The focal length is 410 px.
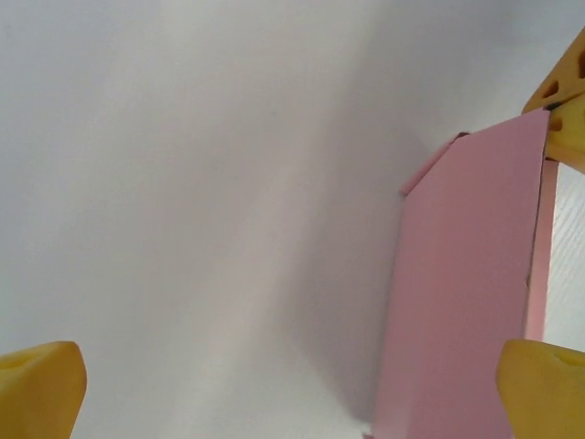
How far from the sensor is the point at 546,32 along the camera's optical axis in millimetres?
267

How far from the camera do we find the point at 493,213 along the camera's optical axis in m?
0.15

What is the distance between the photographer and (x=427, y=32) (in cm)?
27.2

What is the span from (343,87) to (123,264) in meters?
0.19

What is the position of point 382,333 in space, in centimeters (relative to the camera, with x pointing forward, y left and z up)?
(25.9, -5.7, -7.1)

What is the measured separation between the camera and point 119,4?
0.29m

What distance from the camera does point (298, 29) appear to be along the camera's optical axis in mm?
278

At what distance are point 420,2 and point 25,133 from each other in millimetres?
290

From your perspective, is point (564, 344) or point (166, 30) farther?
point (166, 30)

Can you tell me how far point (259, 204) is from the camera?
10.65 inches

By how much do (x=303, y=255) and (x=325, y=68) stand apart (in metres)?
0.13

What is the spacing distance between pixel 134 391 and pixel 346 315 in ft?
0.48

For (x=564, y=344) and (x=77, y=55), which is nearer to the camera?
(x=564, y=344)

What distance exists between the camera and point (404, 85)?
0.888 feet

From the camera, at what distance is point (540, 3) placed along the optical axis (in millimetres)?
269

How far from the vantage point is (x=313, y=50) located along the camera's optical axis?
27.7 centimetres

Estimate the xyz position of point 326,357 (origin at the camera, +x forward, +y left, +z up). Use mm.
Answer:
(260, -21, -87)

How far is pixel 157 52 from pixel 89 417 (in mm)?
249

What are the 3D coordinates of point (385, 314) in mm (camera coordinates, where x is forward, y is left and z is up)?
(259, -59, -59)

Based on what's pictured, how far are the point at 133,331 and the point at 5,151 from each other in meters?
0.16
